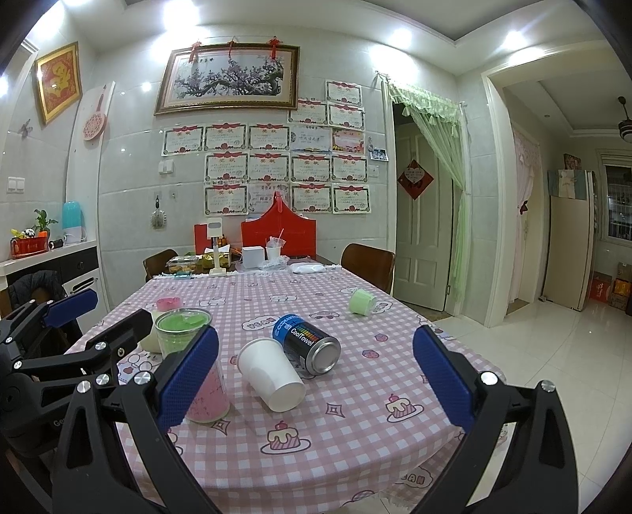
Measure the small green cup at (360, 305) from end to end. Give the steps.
Physical size ≈ 5.9 cm
Edge pixels: (357, 314), (367, 291)
Size in the image = sqrt((367 - 357)^2 + (314 - 291)^2) = 25 px
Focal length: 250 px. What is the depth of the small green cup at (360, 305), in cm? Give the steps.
Distance from the camera = focal length * physical size / size in the image = 250 * 5.9 / 25 = 59.0 cm
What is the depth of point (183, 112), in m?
1.205
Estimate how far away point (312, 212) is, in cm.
155.3
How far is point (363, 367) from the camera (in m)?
0.359
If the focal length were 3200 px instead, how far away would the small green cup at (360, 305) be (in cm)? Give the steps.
Distance from the camera = focal length * physical size / size in the image = 3200 * 5.9 / 25 = 755.2 cm
